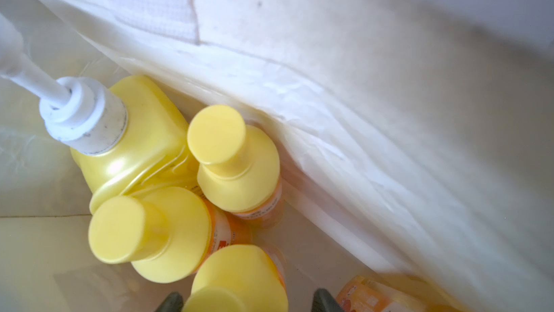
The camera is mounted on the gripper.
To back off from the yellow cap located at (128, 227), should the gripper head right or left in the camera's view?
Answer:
right
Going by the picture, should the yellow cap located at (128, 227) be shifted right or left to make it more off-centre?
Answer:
left
